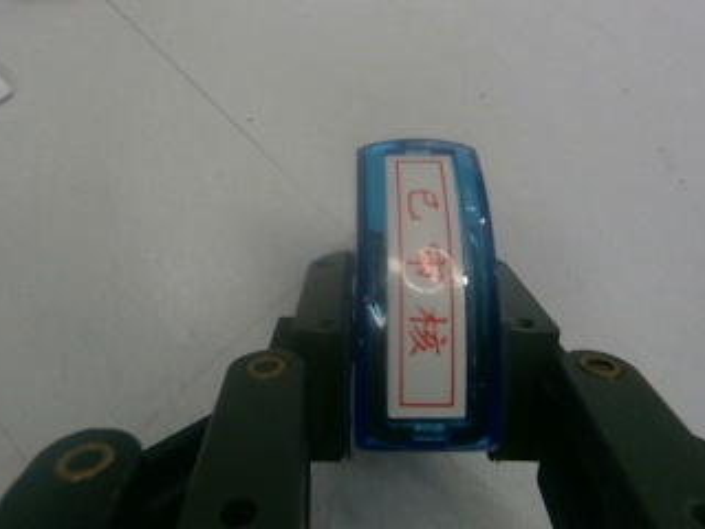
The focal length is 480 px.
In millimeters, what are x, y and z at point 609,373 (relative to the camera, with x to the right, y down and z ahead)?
(37, 16, 69)

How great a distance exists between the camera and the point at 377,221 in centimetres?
8.1

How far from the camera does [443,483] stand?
4.37 inches

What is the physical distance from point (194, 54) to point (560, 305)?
0.127 meters

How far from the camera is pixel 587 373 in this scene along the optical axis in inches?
2.71

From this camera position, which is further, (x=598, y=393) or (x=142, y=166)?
(x=142, y=166)

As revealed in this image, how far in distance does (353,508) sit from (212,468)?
0.222 feet

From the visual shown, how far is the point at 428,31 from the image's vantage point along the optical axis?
0.488ft

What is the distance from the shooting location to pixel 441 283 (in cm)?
7.7

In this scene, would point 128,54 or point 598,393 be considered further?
point 128,54

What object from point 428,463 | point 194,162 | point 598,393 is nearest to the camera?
point 598,393

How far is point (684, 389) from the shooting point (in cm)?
11.9

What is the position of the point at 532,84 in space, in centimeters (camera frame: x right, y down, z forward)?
(5.5, -5.5, 14.4)

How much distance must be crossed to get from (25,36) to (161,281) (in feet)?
0.294

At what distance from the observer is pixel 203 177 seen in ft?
0.432

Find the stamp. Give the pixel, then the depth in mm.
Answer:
[428,298], 77 mm

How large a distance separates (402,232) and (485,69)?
0.092 meters

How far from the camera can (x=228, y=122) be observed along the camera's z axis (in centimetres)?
13.7
